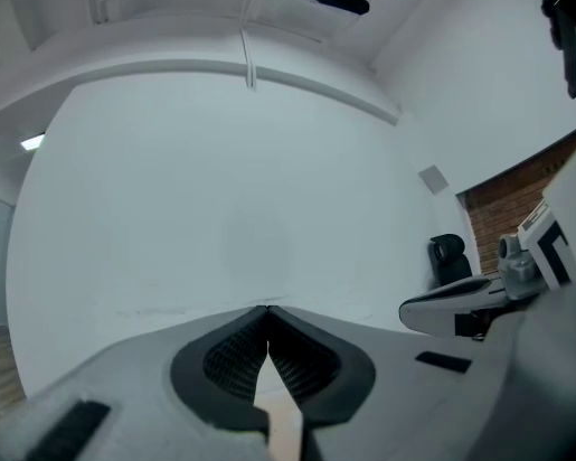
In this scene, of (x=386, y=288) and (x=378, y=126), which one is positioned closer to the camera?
(x=386, y=288)

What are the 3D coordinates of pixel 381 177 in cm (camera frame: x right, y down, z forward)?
(52.7, -28.8, 86.9)

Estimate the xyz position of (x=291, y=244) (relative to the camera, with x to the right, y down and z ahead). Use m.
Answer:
(0.011, 0.045, 0.544)

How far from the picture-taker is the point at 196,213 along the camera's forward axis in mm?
449

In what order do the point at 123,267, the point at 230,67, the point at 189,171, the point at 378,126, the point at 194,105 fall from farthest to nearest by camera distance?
the point at 378,126
the point at 230,67
the point at 194,105
the point at 189,171
the point at 123,267

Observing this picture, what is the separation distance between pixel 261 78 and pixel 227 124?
481 mm

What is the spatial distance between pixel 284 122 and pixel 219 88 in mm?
364

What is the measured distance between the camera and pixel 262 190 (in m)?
0.554

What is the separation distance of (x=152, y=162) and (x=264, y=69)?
0.802 meters

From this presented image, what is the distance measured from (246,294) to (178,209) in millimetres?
319

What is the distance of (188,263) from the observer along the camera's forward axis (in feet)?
1.337

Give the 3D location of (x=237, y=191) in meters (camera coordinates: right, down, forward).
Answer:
(-0.161, -0.125, 0.518)

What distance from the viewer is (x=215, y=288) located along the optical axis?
0.421 meters

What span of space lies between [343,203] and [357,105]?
905 mm

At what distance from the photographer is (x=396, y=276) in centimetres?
71.3

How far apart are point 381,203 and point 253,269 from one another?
70.1cm

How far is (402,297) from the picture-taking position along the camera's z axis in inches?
27.63

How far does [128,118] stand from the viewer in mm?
410

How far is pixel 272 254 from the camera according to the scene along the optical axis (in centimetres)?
51.0

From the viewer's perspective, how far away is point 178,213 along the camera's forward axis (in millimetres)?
427

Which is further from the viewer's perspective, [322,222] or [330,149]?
[330,149]

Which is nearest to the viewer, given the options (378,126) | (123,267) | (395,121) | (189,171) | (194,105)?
(123,267)

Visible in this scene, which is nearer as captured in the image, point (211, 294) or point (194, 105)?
point (211, 294)
